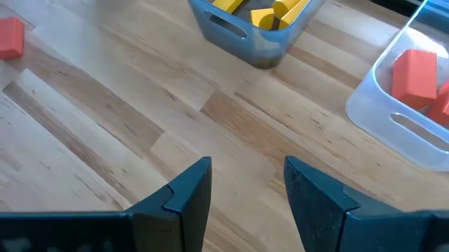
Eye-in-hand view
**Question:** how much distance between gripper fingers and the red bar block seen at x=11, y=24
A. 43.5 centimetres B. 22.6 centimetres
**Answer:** A.

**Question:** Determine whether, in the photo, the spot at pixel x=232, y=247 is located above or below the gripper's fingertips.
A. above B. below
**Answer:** B.

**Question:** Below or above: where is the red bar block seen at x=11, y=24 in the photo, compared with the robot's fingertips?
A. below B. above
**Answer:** B.

